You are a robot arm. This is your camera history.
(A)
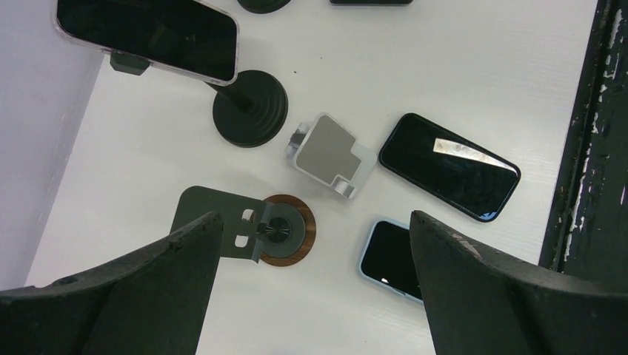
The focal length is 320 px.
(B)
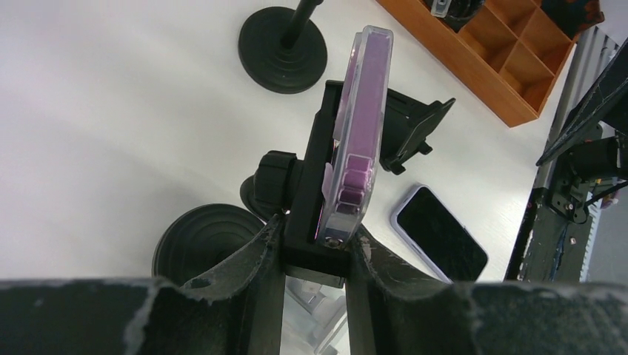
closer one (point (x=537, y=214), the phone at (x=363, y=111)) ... phone at (x=363, y=111)
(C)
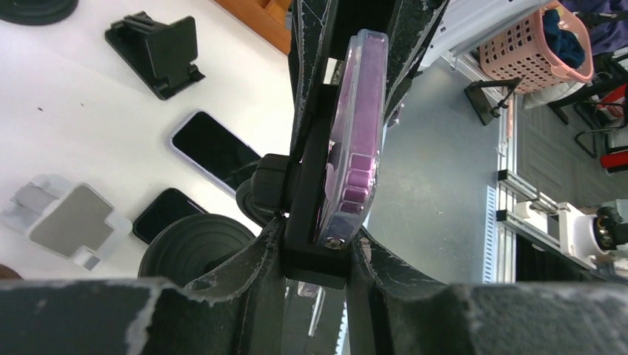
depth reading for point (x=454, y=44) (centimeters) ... 48
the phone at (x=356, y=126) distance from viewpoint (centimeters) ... 9
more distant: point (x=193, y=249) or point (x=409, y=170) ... point (x=409, y=170)
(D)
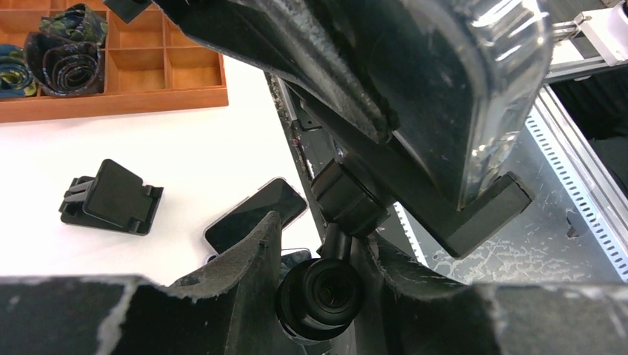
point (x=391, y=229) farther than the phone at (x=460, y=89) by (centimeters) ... 45
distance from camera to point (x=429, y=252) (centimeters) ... 51
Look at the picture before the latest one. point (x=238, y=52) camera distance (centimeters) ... 53
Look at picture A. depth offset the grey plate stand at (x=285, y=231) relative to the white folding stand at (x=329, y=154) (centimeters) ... 6
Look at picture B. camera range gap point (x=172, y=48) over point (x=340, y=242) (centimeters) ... 26
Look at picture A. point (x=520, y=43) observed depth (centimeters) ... 38
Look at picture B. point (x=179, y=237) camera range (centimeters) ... 29
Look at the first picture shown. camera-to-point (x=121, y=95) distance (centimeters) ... 53
